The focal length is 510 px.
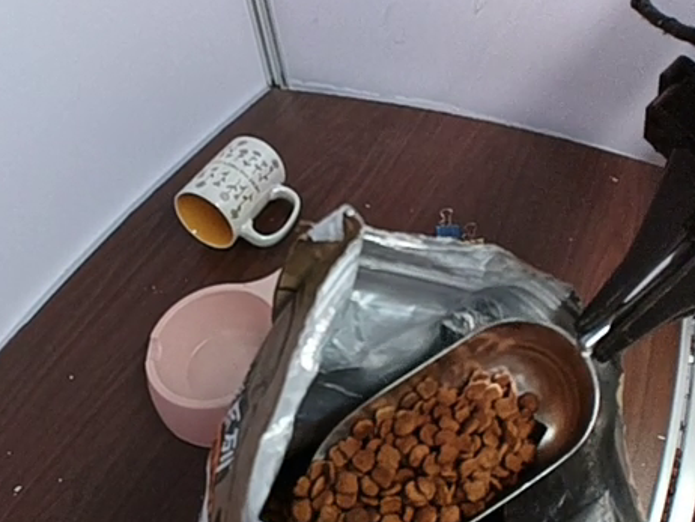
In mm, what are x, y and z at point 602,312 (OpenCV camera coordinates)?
(92, 17, 166)

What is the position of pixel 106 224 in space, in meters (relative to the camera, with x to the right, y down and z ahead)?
(-0.345, -0.057, 0.669)

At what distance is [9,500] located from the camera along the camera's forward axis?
385mm

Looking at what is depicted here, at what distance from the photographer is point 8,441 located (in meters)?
0.434

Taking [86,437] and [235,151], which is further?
[235,151]

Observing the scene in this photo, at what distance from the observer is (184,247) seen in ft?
2.004

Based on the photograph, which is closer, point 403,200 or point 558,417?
point 558,417

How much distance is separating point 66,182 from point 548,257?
60.6 cm

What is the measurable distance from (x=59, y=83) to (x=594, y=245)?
679 millimetres

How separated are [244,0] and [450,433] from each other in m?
0.851

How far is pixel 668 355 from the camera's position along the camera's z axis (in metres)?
0.424

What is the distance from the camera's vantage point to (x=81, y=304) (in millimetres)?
565

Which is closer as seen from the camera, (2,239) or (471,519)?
(471,519)

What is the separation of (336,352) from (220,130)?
0.718 meters

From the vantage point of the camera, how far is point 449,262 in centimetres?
16.6

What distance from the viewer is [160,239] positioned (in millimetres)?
629

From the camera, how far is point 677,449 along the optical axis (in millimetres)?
360

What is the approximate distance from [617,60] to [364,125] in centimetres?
39.2

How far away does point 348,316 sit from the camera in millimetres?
170

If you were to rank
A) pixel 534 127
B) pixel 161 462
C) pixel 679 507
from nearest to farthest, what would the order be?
1. pixel 679 507
2. pixel 161 462
3. pixel 534 127

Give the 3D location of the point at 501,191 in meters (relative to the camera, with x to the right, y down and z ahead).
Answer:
(0.193, -0.088, 0.613)

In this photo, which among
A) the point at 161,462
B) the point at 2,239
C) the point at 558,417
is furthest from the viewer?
the point at 2,239

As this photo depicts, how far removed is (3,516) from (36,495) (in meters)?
0.047
